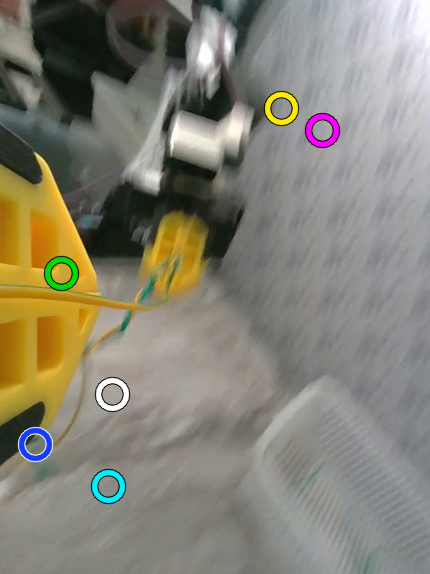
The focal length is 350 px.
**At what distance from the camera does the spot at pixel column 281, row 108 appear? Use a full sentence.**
The spot at pixel column 281, row 108 sits 77.2 cm from the camera.

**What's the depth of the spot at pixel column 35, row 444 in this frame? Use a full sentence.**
By my estimate, the spot at pixel column 35, row 444 is 37.1 cm from the camera.

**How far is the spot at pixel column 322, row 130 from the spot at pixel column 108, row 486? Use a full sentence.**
Measured in 3D, the distance from the spot at pixel column 322, row 130 to the spot at pixel column 108, row 486 is 72.0 cm.

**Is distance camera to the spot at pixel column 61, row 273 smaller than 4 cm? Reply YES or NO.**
NO

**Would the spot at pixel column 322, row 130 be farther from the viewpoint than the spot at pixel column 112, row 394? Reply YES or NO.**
YES

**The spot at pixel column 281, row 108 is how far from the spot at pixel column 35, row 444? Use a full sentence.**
The 3D distance between the spot at pixel column 35, row 444 and the spot at pixel column 281, row 108 comes to 77.2 cm.

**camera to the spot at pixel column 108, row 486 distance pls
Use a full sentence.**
The z-distance from the camera to the spot at pixel column 108, row 486 is 38.4 cm.

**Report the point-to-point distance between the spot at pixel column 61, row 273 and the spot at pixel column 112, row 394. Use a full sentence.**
The straight-line distance between the spot at pixel column 61, row 273 and the spot at pixel column 112, row 394 is 43.3 cm.

